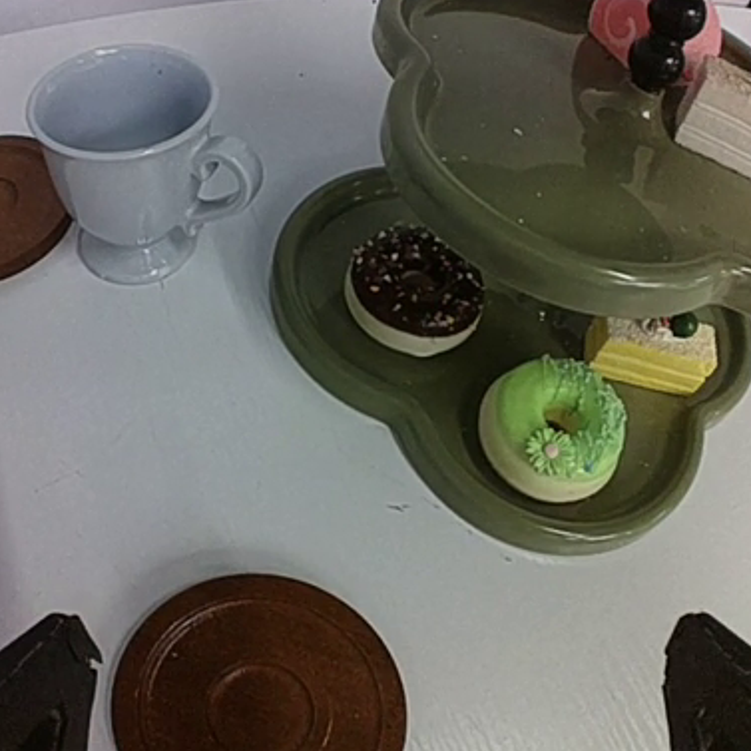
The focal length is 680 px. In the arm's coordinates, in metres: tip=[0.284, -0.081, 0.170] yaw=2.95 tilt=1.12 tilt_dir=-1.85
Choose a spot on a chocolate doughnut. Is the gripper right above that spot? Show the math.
Chocolate doughnut: at (417, 287)
Spot straight below the gripper: (299, 722)
Error right in the picture ≈ 0.043 m
Error up in the picture ≈ 0.194 m
Picture right, in the arm's axes = (cos(yaw), sin(yaw)) = (cos(2.95), sin(2.95)) = (-0.982, 0.190)
Picture up, in the arm's axes = (-sin(yaw), cos(yaw)) = (-0.190, -0.982)
Move = error right × picture right + error up × picture up = 0.043 × (-0.982, 0.190) + 0.194 × (-0.190, -0.982) = (-0.079, -0.182) m
New position = tip + move = (0.284, -0.081) + (-0.079, -0.182) = (0.205, -0.263) m
Length of the move = √((-0.079)² + (-0.182)²) = 0.198 m
Lined up (within 0.02 m)? 0.198 ≥ 0.02, so no
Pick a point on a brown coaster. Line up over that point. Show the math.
Brown coaster: at (259, 694)
Spot straight below the gripper: (299, 722)
Error right in the picture ≈ -0.015 m
Error up in the picture ≈ 0.010 m
Picture right, in the arm's axes = (cos(yaw), sin(yaw)) = (cos(2.95), sin(2.95)) = (-0.982, 0.190)
Picture up, in the arm's axes = (-sin(yaw), cos(yaw)) = (-0.190, -0.982)
Move = error right × picture right + error up × picture up = -0.015 × (-0.982, 0.190) + 0.010 × (-0.190, -0.982) = (0.013, -0.013) m
New position = tip + move = (0.284, -0.081) + (0.013, -0.013) = (0.297, -0.094) m
Length of the move = √(0.013² + (-0.013)²) = 0.018 m
Lined up before moving (within 0.02 m)? 0.018 < 0.02, so yes
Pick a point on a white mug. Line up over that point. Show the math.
White mug: at (144, 156)
Spot straight below the gripper: (299, 722)
Error right in the picture ≈ -0.083 m
Error up in the picture ≈ 0.193 m
Picture right, in the arm's axes = (cos(yaw), sin(yaw)) = (cos(2.95), sin(2.95)) = (-0.982, 0.190)
Picture up, in the arm's axes = (-sin(yaw), cos(yaw)) = (-0.190, -0.982)
Move = error right × picture right + error up × picture up = -0.083 × (-0.982, 0.190) + 0.193 × (-0.190, -0.982) = (0.045, -0.205) m
New position = tip + move = (0.284, -0.081) + (0.045, -0.205) = (0.329, -0.286) m
Length of the move = √(0.045² + (-0.205)²) = 0.210 m
Lined up before moving (within 0.02 m)? 0.210 ≥ 0.02, so no
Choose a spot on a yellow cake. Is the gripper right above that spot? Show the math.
Yellow cake: at (658, 353)
Spot straight below the gripper: (299, 722)
Error right in the picture ≈ 0.165 m
Error up in the picture ≈ 0.168 m
Picture right, in the arm's axes = (cos(yaw), sin(yaw)) = (cos(2.95), sin(2.95)) = (-0.982, 0.190)
Picture up, in the arm's axes = (-sin(yaw), cos(yaw)) = (-0.190, -0.982)
Move = error right × picture right + error up × picture up = 0.165 × (-0.982, 0.190) + 0.168 × (-0.190, -0.982) = (-0.194, -0.134) m
New position = tip + move = (0.284, -0.081) + (-0.194, -0.134) = (0.090, -0.215) m
Length of the move = √((-0.194)² + (-0.134)²) = 0.236 m
Lined up (within 0.02 m)? 0.236 ≥ 0.02, so no
